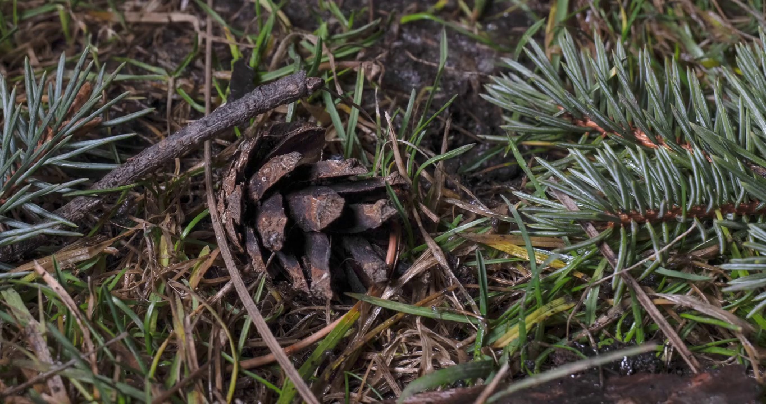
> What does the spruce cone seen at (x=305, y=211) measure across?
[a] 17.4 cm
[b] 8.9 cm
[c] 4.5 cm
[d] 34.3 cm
[c]
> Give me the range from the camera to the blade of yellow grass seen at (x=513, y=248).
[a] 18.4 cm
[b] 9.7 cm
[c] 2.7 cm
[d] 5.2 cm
[a]
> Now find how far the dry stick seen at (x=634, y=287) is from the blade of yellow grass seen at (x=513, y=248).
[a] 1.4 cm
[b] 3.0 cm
[b]
